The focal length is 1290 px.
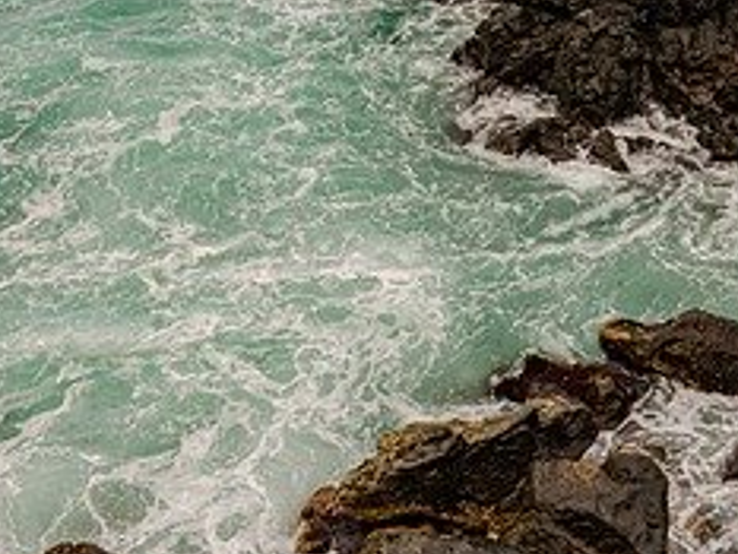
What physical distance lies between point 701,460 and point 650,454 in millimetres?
754

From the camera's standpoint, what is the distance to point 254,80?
99.3 ft

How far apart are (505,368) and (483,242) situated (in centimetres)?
368

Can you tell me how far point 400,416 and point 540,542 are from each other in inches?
178

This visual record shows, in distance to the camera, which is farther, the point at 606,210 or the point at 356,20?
the point at 356,20

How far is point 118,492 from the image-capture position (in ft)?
65.6

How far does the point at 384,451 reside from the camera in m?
18.9

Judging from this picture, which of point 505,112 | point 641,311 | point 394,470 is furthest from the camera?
point 505,112

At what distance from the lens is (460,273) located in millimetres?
23659

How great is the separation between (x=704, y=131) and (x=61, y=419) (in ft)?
43.8

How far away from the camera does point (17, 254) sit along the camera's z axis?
25.3 metres

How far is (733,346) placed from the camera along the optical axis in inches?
788

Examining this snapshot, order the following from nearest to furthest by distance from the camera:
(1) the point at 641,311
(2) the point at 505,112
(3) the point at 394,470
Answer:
1. (3) the point at 394,470
2. (1) the point at 641,311
3. (2) the point at 505,112

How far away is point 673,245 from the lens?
2351 centimetres

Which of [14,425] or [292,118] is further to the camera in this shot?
[292,118]

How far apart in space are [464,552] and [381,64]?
53.8 feet

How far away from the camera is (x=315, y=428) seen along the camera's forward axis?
20620 mm

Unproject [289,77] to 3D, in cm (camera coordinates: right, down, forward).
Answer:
(-179, -462, 3022)

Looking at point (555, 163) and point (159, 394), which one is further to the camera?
point (555, 163)

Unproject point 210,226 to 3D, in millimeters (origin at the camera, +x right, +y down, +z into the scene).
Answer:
(-2966, -1010, 25636)

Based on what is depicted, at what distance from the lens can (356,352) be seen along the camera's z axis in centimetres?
2206

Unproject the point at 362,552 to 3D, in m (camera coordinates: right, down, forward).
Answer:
(-0.03, 3.49, 17.12)

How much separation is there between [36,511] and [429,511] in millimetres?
5735
